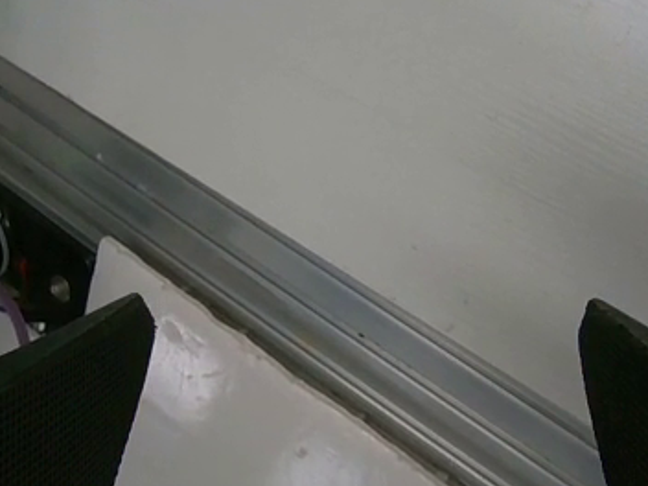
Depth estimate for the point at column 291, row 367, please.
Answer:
0.45 m
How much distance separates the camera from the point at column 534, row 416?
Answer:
0.37 m
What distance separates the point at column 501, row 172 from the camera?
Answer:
0.34 m
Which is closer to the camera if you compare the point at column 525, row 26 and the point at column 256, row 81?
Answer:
the point at column 525, row 26
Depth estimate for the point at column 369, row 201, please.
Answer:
0.38 m
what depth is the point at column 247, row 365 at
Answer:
0.46 m
